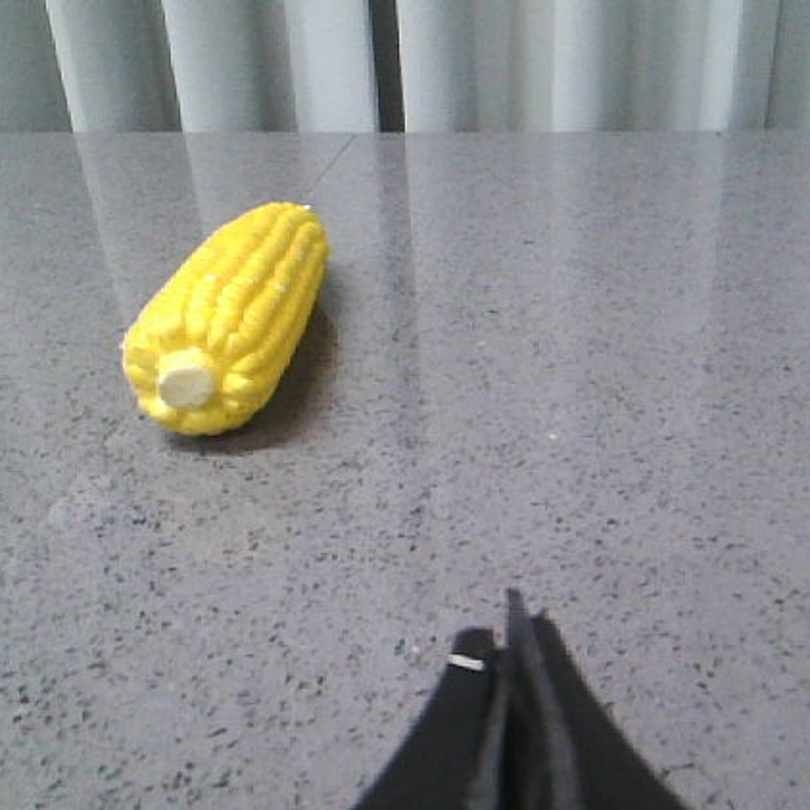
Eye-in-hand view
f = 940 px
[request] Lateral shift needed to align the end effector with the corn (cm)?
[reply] left: 8.9
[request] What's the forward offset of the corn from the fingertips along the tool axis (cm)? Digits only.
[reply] 18.5
